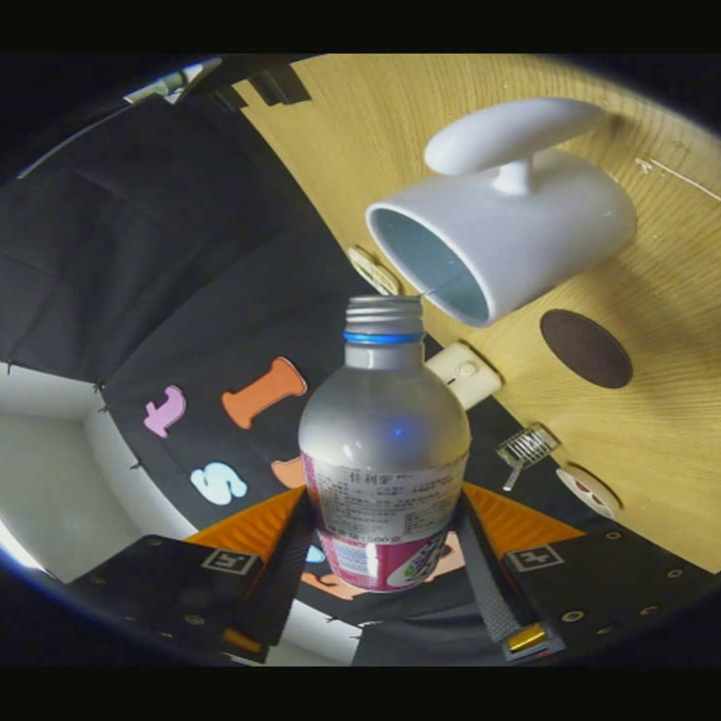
How much is the width of the bottle? Use cm. Spell it out. six centimetres
In three-dimensional space, how far apart are the bottle @ column 385, row 434 and the dark round coaster @ column 585, row 346? Use cm. Spell it out. nineteen centimetres
Farther one, the bottle or the white cup? the bottle
